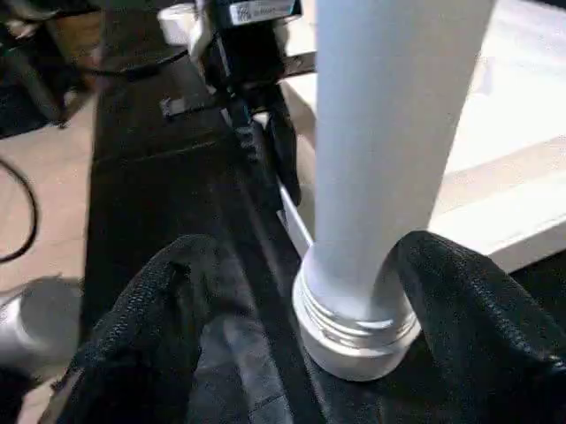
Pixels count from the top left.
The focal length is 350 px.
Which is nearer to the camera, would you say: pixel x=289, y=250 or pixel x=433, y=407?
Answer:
Pixel x=433, y=407
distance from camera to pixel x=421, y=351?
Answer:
0.168m
